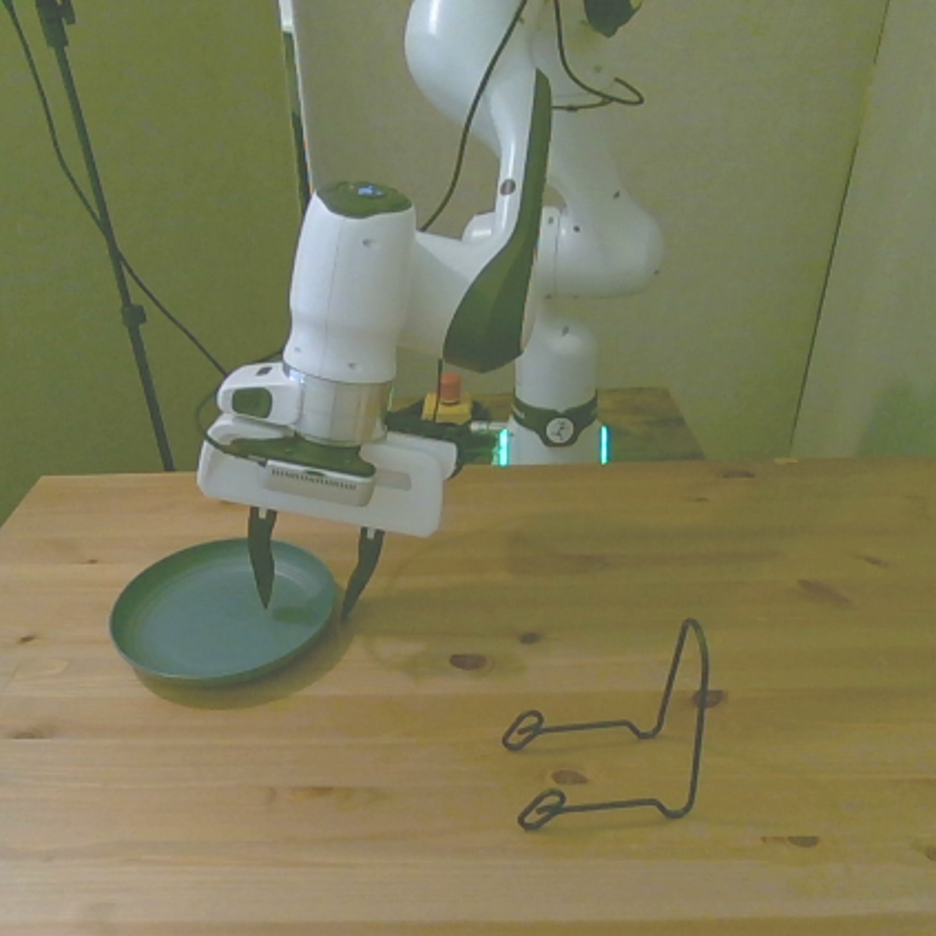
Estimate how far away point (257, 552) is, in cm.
72.7
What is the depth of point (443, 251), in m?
0.671
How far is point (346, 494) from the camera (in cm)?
69.2
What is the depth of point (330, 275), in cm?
59.3
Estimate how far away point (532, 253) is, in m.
0.681
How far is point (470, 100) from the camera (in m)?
0.708
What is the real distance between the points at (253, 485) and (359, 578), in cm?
12.0
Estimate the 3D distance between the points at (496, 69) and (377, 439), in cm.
31.2
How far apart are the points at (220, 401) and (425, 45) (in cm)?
34.2
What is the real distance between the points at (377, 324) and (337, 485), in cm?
13.9
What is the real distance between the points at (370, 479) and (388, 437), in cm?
3.7
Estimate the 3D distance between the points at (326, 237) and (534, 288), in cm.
18.2
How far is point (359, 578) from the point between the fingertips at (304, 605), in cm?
6.3
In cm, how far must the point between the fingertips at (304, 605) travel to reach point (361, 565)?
7.3
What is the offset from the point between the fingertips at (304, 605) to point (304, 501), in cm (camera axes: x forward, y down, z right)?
-6.4, -9.0, 0.9
